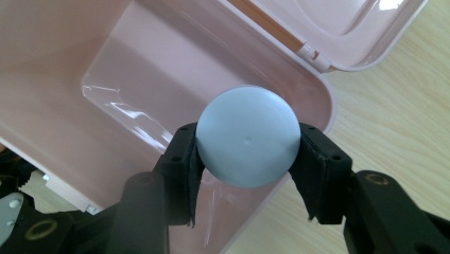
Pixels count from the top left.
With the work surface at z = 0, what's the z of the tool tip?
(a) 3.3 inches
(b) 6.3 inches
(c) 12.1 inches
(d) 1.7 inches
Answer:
b
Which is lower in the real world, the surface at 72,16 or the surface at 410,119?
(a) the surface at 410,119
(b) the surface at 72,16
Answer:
a
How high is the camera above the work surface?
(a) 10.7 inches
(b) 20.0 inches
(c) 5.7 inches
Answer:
a
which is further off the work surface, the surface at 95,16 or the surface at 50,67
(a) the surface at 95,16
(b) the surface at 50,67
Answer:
b
